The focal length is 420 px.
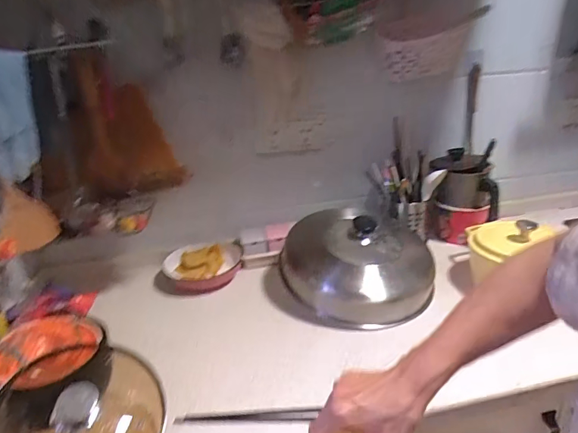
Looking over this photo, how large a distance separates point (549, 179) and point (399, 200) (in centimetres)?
54.3

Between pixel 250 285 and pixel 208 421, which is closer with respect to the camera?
pixel 208 421

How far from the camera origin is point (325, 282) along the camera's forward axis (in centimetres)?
81.7

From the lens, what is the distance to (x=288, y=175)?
1.135m

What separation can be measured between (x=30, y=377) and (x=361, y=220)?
0.671m

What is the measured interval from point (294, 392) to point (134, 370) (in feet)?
0.861

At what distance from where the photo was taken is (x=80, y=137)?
31.54 inches

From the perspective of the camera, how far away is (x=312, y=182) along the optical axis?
117.9 cm

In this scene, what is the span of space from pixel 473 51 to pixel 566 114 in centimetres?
38.8

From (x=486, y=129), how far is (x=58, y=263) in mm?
1239

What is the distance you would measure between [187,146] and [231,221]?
0.797 ft

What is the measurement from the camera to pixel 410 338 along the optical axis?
2.598ft

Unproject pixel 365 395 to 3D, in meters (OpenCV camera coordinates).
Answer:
(0.071, 0.168, 0.394)

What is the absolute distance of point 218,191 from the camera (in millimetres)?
1133

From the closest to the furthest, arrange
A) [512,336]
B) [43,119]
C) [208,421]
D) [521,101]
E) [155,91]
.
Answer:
1. [512,336]
2. [208,421]
3. [43,119]
4. [155,91]
5. [521,101]

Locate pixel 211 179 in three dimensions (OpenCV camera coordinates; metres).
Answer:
(-0.206, -0.098, 1.109)

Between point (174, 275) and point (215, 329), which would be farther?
point (174, 275)

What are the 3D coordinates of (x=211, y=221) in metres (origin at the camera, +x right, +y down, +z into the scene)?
(-0.219, 0.014, 1.181)

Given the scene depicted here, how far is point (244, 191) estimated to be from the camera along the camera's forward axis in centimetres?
113.3

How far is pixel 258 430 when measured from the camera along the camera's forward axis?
60.6cm

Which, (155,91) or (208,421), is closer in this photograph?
(208,421)

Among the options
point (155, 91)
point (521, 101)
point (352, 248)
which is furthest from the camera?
point (521, 101)

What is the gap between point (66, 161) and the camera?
82.6 centimetres
